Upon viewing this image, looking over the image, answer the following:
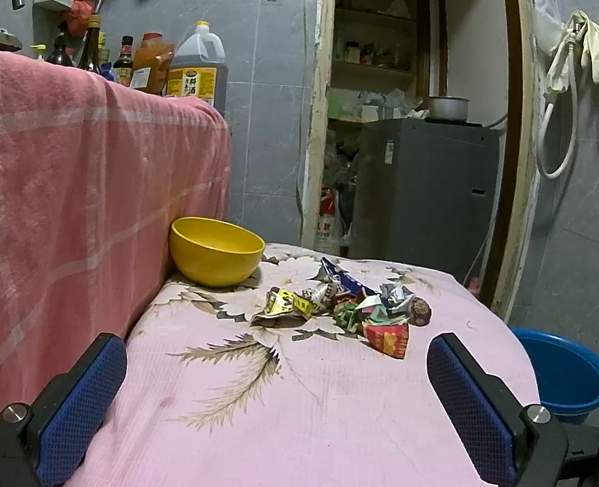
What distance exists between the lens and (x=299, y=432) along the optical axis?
24.8 cm

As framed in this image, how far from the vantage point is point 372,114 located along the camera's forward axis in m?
2.159

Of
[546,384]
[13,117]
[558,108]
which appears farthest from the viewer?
[558,108]

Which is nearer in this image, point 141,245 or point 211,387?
point 211,387

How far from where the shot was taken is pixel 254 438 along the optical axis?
23.6 cm

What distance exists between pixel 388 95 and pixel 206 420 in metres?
2.314

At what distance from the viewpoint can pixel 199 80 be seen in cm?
70.7

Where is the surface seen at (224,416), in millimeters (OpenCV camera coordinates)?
(-57, 137, 254)

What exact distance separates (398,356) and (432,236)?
1152 mm

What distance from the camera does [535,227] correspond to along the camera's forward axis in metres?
1.009

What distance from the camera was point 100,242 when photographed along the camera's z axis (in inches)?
9.63

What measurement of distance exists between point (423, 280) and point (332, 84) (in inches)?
76.06

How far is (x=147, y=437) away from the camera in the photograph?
0.710 ft

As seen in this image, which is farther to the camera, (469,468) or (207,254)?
(207,254)

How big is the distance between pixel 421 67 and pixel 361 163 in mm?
912

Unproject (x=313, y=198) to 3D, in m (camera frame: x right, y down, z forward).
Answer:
(0.038, -0.121, 0.964)

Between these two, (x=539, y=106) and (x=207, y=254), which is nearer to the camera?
(x=207, y=254)

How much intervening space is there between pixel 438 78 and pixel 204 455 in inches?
89.99

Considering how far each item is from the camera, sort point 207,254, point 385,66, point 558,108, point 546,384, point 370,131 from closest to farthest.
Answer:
point 207,254
point 546,384
point 558,108
point 370,131
point 385,66

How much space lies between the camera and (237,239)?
562 millimetres

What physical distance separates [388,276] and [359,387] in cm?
26.3

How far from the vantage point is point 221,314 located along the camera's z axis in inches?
15.71

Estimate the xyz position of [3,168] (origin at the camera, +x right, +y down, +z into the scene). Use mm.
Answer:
(-134, -34, 118)
